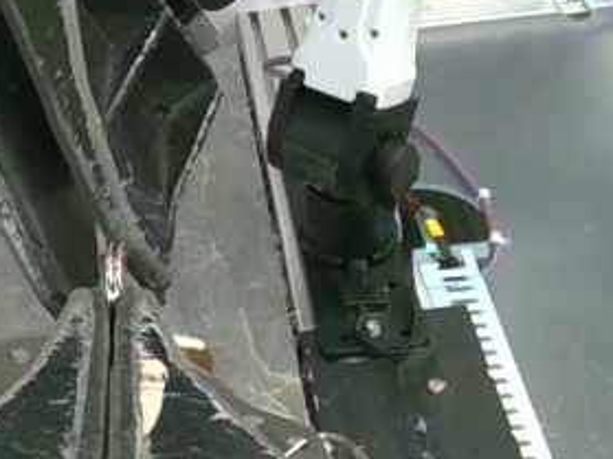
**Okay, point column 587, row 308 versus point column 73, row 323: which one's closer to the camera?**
Out of point column 587, row 308 and point column 73, row 323, closest to the camera is point column 73, row 323.

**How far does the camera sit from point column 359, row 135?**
From the viewpoint of this photo, point column 359, row 135 is 56.9 centimeters away.

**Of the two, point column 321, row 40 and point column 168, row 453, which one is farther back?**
Seen from the camera, of point column 321, row 40 and point column 168, row 453 the further one is point column 321, row 40.

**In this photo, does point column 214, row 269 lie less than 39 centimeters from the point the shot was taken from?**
No.

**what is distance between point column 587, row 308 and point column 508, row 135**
distance from point column 587, row 308 to point column 508, row 135 is roughly 17.6 centimeters

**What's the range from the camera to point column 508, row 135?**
The image puts point column 508, row 135 at a depth of 78.4 centimeters.

